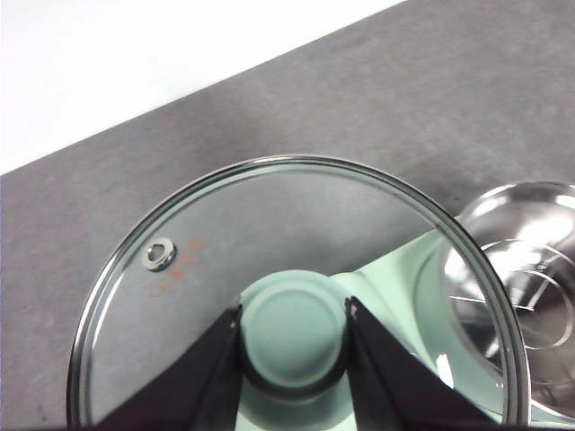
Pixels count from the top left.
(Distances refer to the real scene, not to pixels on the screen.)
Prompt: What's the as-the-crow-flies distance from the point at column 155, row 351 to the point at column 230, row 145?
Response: approximately 242 mm

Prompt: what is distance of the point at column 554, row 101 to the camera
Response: approximately 497 mm

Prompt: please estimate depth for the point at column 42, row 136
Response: approximately 465 mm

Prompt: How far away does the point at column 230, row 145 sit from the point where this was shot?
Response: approximately 487 mm

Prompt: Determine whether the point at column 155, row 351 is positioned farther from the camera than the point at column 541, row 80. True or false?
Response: false

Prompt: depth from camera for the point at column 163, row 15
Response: approximately 418 mm

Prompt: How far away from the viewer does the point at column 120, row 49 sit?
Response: approximately 424 mm

